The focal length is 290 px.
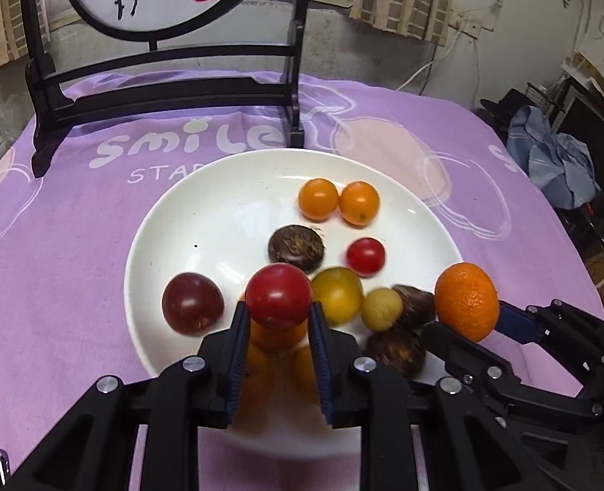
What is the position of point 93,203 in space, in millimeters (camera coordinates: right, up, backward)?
(-204, 41, -224)

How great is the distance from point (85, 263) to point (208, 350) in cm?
18.2

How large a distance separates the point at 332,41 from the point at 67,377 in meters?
1.068

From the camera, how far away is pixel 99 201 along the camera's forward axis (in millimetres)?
226

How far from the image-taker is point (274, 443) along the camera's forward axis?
0.122 metres

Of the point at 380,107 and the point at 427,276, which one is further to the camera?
the point at 380,107

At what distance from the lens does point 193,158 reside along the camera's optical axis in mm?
275

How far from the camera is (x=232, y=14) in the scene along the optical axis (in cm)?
65.8

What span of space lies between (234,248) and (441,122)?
422mm

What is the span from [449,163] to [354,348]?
0.350 metres

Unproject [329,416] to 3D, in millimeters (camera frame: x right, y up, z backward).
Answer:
(9, -47, -69)

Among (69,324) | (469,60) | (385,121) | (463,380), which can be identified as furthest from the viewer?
(469,60)

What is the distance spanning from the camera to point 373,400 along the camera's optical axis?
6.5cm

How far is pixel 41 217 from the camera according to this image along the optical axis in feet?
0.663

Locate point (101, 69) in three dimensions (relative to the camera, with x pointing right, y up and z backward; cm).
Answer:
(-23.8, 21.6, -23.2)

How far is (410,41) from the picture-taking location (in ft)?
2.610

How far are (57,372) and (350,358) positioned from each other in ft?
0.665

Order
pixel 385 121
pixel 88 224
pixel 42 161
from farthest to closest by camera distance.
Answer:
pixel 385 121, pixel 42 161, pixel 88 224

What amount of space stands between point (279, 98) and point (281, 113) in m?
0.025

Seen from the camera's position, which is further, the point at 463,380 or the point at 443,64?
the point at 443,64

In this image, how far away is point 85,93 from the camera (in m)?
0.333

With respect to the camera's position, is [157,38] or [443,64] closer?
[157,38]

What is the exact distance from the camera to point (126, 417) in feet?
0.190
